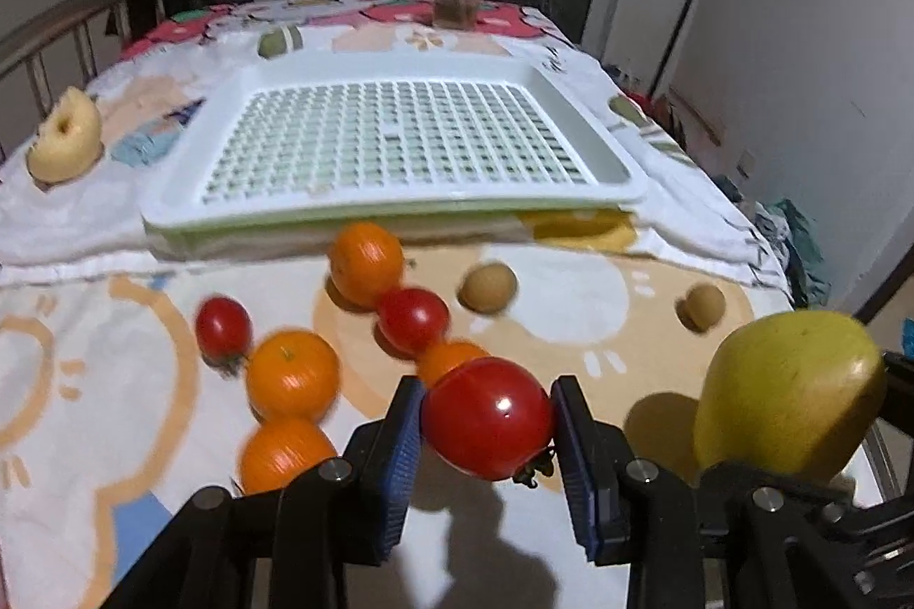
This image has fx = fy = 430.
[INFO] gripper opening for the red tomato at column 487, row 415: 1.2 in.
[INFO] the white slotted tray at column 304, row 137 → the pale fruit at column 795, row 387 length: 13.0 in.
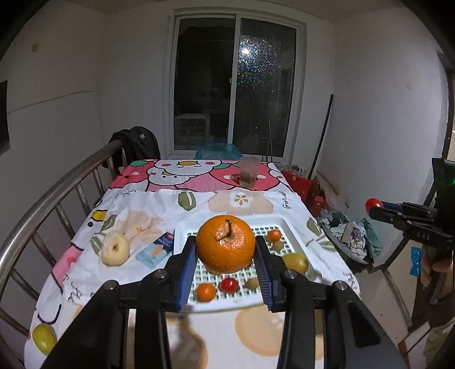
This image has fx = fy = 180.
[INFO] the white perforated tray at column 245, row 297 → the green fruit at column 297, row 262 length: 4.8 in.
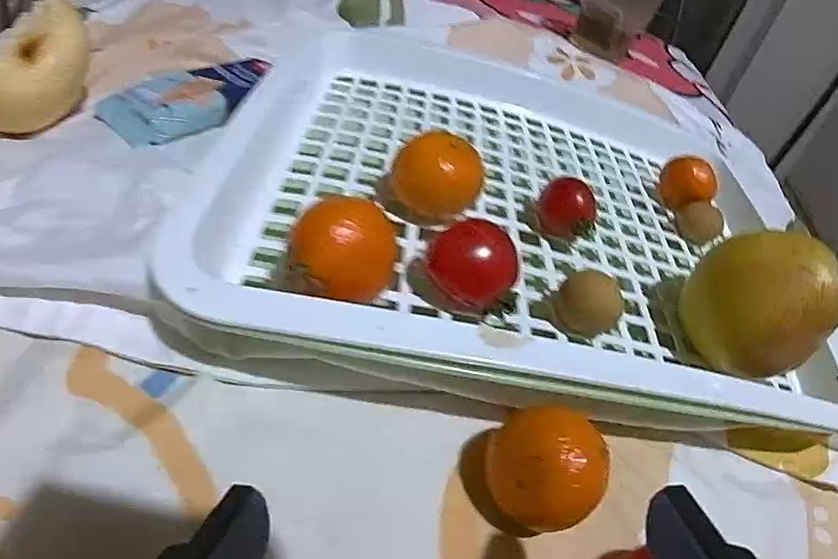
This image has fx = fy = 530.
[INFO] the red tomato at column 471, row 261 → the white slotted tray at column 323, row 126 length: 5.7 in.
